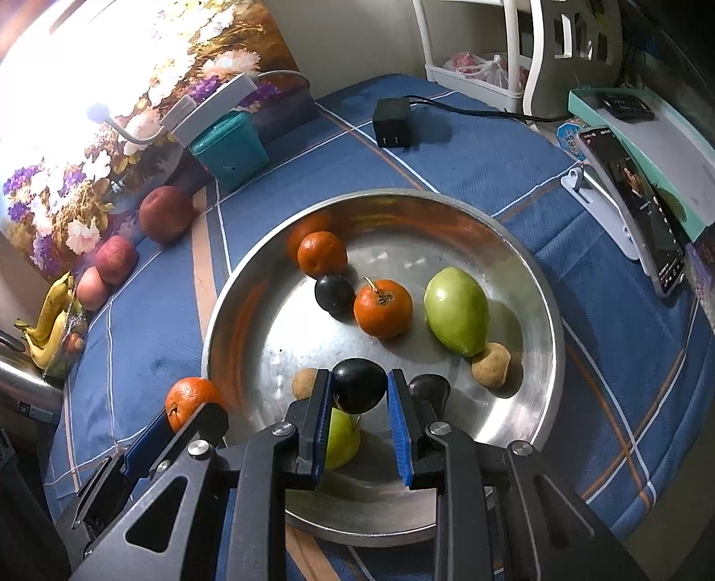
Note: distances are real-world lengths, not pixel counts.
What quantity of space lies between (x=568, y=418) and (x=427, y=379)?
0.340 ft

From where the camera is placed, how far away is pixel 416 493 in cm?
12.9

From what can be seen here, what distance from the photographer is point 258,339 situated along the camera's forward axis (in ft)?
0.663

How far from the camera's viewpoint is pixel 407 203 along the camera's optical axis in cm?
19.0

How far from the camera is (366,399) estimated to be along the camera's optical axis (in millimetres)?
118

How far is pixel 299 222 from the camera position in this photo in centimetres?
20.5

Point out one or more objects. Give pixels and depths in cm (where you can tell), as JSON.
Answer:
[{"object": "bowl", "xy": [511, 279], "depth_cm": 15.6}, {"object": "dark fruit", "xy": [429, 387], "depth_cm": 14.3}, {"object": "green fruit", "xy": [342, 436], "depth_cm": 13.2}, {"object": "dark plum", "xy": [359, 385], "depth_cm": 11.5}, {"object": "stand", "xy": [605, 217]}, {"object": "green mango", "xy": [456, 311], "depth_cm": 14.1}]

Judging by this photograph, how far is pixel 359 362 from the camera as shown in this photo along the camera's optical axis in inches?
4.71

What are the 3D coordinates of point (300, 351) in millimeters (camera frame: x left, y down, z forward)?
(40, 32, 194)

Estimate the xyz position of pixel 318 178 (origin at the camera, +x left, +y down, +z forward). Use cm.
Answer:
(4.0, -13.9, 27.0)

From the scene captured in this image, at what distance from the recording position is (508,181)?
0.695 feet

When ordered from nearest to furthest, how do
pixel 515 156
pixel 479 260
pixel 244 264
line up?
1. pixel 479 260
2. pixel 244 264
3. pixel 515 156

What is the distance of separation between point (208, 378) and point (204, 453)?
0.389ft

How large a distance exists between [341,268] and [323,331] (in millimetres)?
47

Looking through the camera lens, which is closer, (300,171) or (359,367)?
(359,367)

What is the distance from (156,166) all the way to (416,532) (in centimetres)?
49.4

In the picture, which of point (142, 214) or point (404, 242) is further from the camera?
point (142, 214)

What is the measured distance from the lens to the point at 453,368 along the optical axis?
0.163 metres
